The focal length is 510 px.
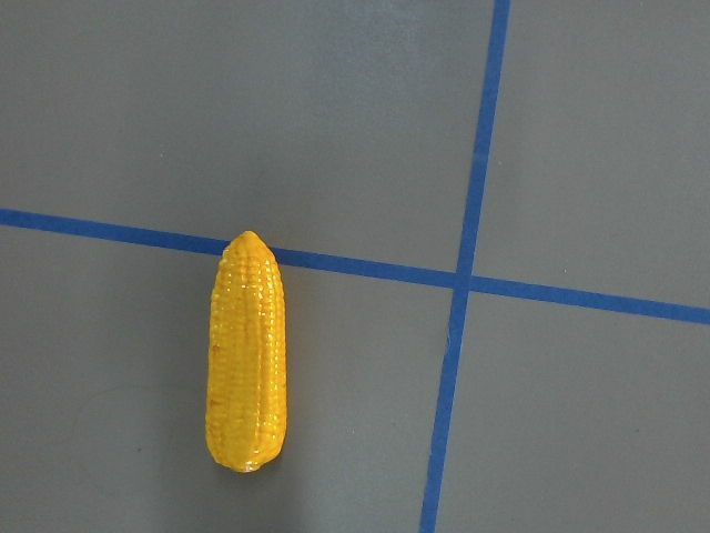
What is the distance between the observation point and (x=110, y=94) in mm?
318

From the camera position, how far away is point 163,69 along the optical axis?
1.046 ft

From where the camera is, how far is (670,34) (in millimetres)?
326

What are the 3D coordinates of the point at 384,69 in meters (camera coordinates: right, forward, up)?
(0.018, 0.322, 0.123)

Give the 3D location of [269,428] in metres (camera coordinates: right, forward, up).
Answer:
(-0.048, 0.286, -0.091)

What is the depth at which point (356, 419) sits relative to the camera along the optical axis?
1.067ft

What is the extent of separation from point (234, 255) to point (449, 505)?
0.683 ft

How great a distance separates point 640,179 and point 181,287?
30.0 centimetres

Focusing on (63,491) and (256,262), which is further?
(63,491)

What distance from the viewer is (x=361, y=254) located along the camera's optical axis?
0.323m

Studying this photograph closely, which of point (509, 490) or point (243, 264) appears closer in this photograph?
point (243, 264)

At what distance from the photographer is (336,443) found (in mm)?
325

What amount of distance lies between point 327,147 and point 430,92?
0.074 meters

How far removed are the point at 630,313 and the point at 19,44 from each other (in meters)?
0.421

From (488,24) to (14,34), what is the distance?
0.296m

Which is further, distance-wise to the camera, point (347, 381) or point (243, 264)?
point (347, 381)

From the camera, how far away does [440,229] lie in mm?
324

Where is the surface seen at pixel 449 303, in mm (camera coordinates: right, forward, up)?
(60, 325, -25)

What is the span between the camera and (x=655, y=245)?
0.328m

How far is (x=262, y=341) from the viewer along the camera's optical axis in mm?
286

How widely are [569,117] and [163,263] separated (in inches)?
10.74
